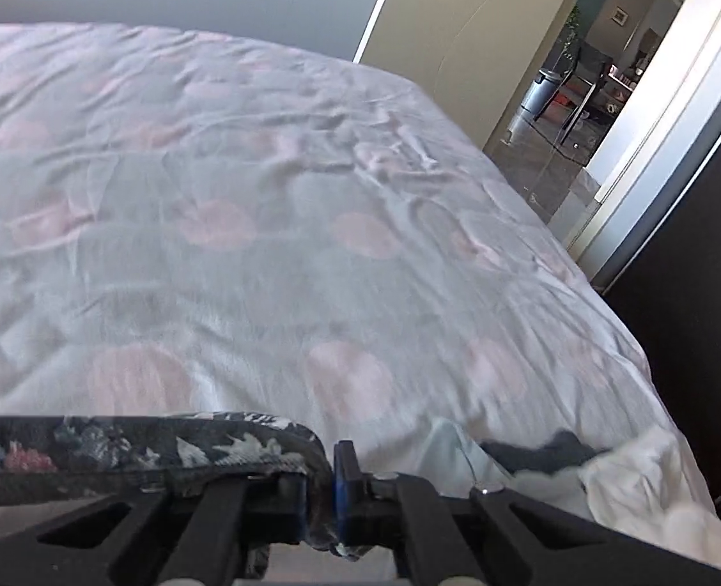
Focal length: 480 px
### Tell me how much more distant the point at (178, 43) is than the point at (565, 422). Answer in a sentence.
The point at (178, 43) is farther from the camera than the point at (565, 422) by 35.8 cm.

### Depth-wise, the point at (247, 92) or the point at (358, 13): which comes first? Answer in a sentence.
Out of the point at (247, 92) and the point at (358, 13), closest to the camera is the point at (247, 92).

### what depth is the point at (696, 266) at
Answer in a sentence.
The z-distance from the camera to the point at (696, 266) is 121.9 cm.

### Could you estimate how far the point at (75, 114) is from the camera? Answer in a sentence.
In this image, the depth of the point at (75, 114) is roughly 47.0 cm.

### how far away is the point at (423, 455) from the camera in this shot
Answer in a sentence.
The picture puts the point at (423, 455) at a depth of 31.6 cm.

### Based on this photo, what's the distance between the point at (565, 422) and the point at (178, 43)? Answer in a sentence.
The Euclidean distance from the point at (565, 422) to the point at (178, 43) measures 85.7 cm.

